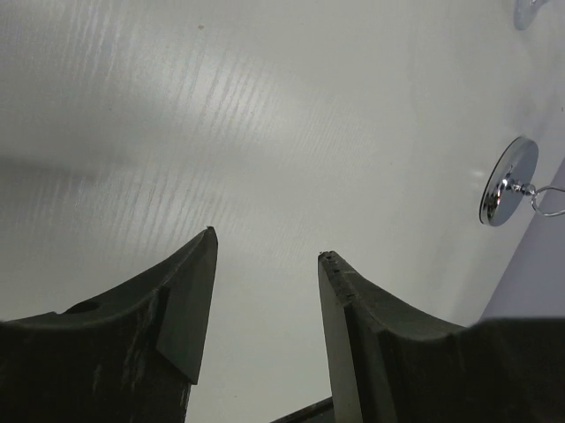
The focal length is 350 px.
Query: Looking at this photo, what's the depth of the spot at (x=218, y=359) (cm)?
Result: 26.6cm
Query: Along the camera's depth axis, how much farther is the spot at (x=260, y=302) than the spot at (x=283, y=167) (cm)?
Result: 3.8cm
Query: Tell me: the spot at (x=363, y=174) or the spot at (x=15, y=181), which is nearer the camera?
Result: The spot at (x=15, y=181)
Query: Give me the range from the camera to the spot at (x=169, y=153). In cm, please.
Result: 17.8cm
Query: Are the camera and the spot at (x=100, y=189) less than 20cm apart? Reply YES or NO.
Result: YES
